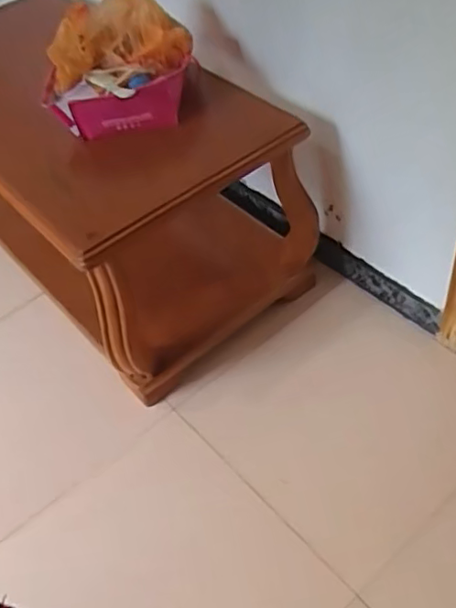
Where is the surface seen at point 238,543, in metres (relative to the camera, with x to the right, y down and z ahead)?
(0.022, 0.500, 1.232)

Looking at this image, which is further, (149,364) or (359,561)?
(149,364)

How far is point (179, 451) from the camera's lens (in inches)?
54.55

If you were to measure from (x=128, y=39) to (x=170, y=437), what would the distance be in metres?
0.888

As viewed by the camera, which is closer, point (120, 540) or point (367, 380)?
point (120, 540)

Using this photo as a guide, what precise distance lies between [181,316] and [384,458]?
2.036 feet

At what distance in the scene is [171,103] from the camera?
1292 millimetres

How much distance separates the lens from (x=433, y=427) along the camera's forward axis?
1.380 metres

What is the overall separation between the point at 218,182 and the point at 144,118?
0.209 meters

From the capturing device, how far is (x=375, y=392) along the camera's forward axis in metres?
1.478

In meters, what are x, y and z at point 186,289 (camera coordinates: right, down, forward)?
(-0.107, -0.035, 1.585)

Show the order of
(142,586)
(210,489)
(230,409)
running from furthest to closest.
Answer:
(230,409), (210,489), (142,586)

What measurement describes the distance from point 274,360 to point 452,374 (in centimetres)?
45.3

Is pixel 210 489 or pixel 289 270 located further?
pixel 289 270

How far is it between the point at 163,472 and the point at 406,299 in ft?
2.457

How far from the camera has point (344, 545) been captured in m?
1.214

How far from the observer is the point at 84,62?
4.527ft

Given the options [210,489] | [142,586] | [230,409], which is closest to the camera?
[142,586]

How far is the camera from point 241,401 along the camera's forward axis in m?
1.485

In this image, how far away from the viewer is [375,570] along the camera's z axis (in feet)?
3.837

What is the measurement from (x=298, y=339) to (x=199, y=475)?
472 mm

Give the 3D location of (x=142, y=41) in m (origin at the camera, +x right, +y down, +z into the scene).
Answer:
(-0.181, -0.560, 1.337)

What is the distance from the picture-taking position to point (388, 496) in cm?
127.8
